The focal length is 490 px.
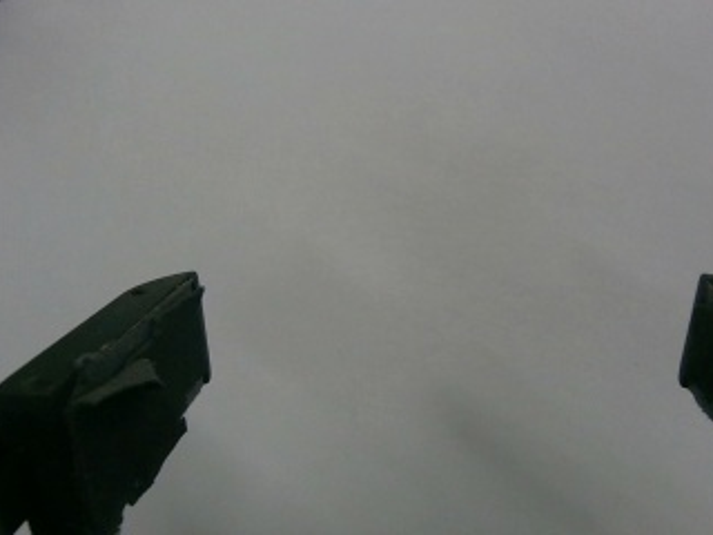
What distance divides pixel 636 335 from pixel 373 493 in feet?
0.334

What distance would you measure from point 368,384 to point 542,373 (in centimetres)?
5.8

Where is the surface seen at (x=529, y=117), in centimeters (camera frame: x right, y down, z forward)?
(7.6, -6.6, 20.7)

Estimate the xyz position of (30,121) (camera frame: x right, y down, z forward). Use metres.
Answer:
(-0.153, -0.069, 0.240)

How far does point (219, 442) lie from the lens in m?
0.161

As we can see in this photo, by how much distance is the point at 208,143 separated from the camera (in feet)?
0.725

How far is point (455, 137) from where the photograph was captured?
207 millimetres

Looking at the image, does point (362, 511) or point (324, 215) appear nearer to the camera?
point (362, 511)

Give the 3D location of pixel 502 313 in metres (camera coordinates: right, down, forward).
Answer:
(0.052, 0.016, 0.168)

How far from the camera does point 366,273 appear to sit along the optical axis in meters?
0.182

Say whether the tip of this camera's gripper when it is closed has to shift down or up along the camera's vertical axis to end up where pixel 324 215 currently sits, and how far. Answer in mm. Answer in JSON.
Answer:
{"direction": "up", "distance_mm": 27}

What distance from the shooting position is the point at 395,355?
16.6 centimetres

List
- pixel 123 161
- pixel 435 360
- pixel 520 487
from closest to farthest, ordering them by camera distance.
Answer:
pixel 520 487 → pixel 435 360 → pixel 123 161

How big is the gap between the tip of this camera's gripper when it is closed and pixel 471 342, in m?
0.061

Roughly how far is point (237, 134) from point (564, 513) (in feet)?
0.637

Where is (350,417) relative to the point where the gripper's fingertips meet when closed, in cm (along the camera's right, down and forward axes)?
(-2.0, 4.3, 4.7)

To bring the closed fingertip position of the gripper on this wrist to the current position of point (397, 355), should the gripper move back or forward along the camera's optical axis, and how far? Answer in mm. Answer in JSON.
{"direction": "forward", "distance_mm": 55}

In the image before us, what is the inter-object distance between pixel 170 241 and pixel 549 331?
0.148 meters

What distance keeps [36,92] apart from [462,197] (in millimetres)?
215

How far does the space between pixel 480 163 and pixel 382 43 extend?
0.290ft

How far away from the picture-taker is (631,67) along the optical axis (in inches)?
8.42

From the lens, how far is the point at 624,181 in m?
0.186

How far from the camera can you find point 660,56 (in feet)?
0.705

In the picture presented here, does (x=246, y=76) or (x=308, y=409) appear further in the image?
(x=246, y=76)

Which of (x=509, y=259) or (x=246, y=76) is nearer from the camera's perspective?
(x=509, y=259)

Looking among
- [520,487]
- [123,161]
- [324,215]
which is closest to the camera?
[520,487]

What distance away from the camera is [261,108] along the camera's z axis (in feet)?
0.747
